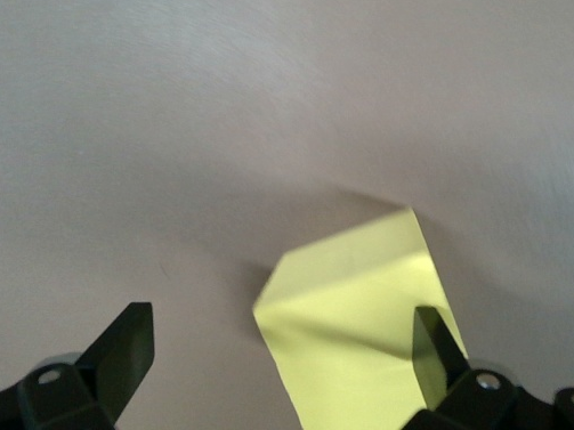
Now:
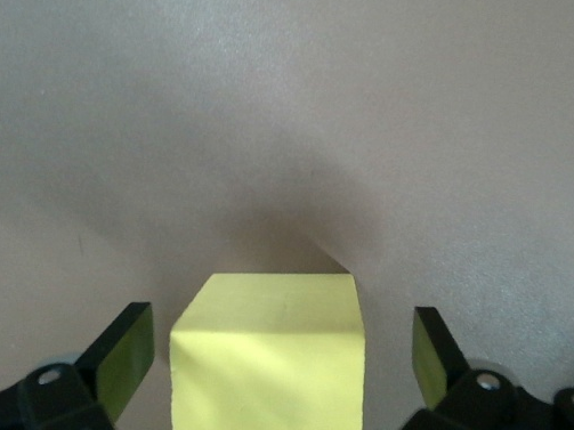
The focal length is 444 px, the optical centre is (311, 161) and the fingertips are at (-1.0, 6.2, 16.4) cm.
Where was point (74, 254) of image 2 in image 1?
[162, 280]
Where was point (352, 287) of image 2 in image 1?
[411, 217]
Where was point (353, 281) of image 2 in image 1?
[412, 211]
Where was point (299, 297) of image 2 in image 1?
[362, 243]
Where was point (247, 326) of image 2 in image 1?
[317, 286]
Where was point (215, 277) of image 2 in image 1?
[286, 255]
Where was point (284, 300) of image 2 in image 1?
[349, 251]
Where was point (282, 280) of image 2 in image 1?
[345, 234]
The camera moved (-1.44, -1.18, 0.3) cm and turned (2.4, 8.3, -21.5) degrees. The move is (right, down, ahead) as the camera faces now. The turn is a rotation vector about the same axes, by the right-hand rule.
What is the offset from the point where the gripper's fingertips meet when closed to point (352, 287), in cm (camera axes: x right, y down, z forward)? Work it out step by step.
Same point in image 1: (411, 217)
Lens distortion: small
With the camera's turn undone = (411, 217) rotated by (-2.4, -8.3, 21.5) degrees = (317, 255)
Shift in x = 317 - 352 = -35 px
Pixels from centre = 317 - 311 = 6 px
Depth = (focal length · move right - pixels from centre · move ahead) / shift = (444 · (-1.44) - 6 · 0.3) / (-35) = (-639.36 - 1.8) / (-35) = -641.16 / (-35) = 18.3 cm
Right of the camera = (x - centre x) · depth / focal length = (352 - 311) · 18.3 / 444 = 1.7 cm
Down from the camera = (y - centre y) · depth / focal length = (287 - 161) · 18.3 / 444 = 5.2 cm
From the fingertips = (right, down, depth) - fingertips = (1.7, 5.2, 18.3) - (-1.0, 6.2, 16.4) = (2.7, -1.0, 1.9) cm
Would closing now pinch that exact spot? no
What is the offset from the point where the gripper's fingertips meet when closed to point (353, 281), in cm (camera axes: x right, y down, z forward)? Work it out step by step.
Same point in image 1: (412, 211)
Lens distortion: small
With the camera's turn undone = (412, 211) rotated by (-2.4, -8.3, 21.5) degrees = (320, 250)
Shift in x = 320 - 353 = -33 px
Pixels from centre = 320 - 311 = 9 px
Depth = (focal length · move right - pixels from centre · move ahead) / shift = (444 · (-1.44) - 9 · 0.3) / (-33) = (-639.36 - 2.7) / (-33) = -642.06 / (-33) = 19.5 cm
Right of the camera = (x - centre x) · depth / focal length = (353 - 311) · 19.5 / 444 = 1.8 cm
Down from the camera = (y - centre y) · depth / focal length = (281 - 161) · 19.5 / 444 = 5.3 cm
From the fingertips = (right, down, depth) - fingertips = (1.8, 5.3, 19.5) - (-1.0, 6.2, 16.4) = (2.8, -0.9, 3.1) cm
Would closing now pinch that exact spot? no
